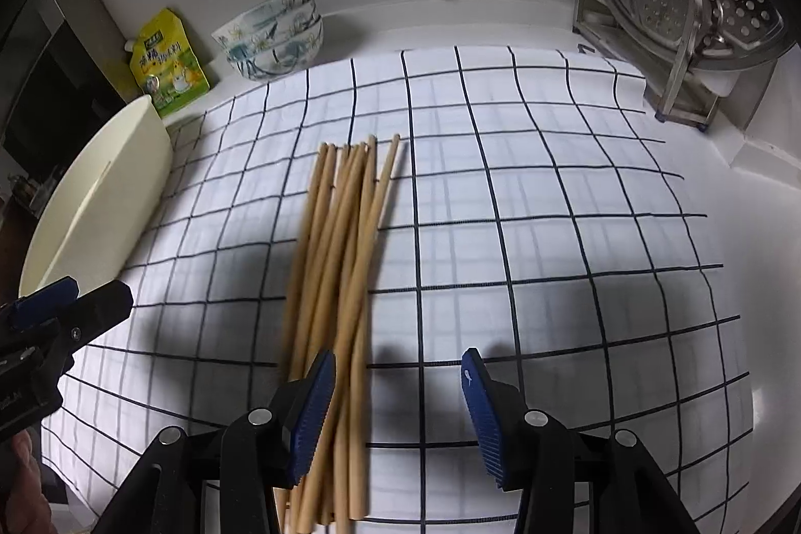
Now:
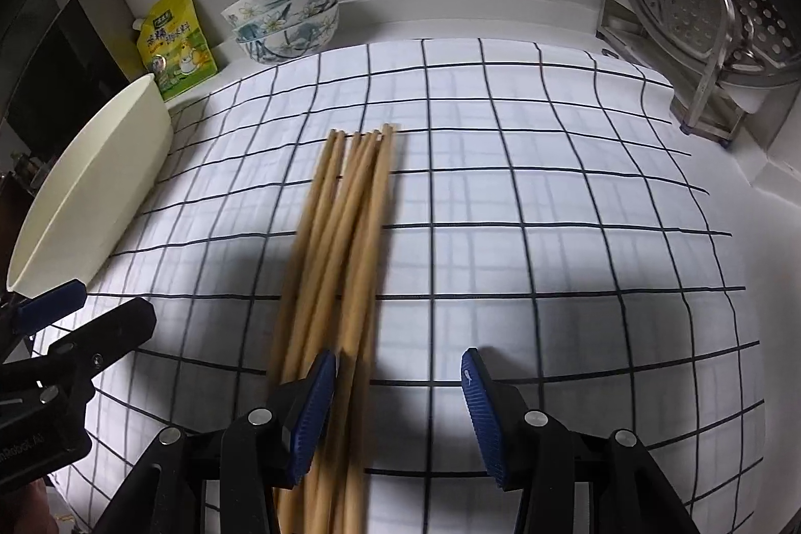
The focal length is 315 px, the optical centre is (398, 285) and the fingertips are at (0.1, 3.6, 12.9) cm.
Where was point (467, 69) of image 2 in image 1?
[445, 77]
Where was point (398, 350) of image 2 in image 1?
[391, 337]
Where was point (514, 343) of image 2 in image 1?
[493, 326]
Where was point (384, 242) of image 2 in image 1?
[375, 243]
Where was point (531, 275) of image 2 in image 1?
[506, 265]
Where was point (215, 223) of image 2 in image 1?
[222, 235]
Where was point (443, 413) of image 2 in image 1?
[433, 391]
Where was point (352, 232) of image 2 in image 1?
[345, 236]
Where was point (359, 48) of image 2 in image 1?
[344, 63]
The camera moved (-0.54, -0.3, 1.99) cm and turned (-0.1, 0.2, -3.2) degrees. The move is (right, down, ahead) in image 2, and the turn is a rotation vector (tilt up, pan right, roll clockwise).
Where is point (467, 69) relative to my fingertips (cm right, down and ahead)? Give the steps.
Match in image 1: (445, 77)
Lens distortion: too large to triangulate
Depth: about 20.2 cm
Right of the camera: about 5.5 cm
Down from the camera: about -17.2 cm
Offset = (right, down, depth) - fingertips = (5.5, -17.2, 20.2) - (0.1, 3.6, 12.9) = (5.4, -20.8, 7.3) cm
Would the fingertips close on that exact spot? no
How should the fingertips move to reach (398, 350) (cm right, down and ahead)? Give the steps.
Match in image 1: (391, 337)
Lens distortion: small
With the camera's turn undone = (391, 337) rotated by (0.1, -0.2, 3.2) degrees = (387, 336)
Parallax in y = 336 - 350 = -14 px
Pixels from centre = 336 - 285 = 51 px
Depth = (focal length * move down - pixels from centre * move ahead) / parallax = (315 * (-0.3) - 51 * 1.99) / (-14) = (-94.5 - 101.49) / (-14) = -195.99 / (-14) = 14.0 cm
Right of the camera = (x - centre x) * depth / focal length = (398 - 398) * 14.0 / 315 = 0.0 cm
Down from the camera = (y - centre y) * depth / focal length = (350 - 285) * 14.0 / 315 = 2.9 cm
Offset = (right, down, depth) - fingertips = (0.0, 2.9, 14.0) - (0.1, 3.6, 12.9) = (-0.1, -0.7, 1.1) cm
Would the fingertips close on that exact spot? maybe
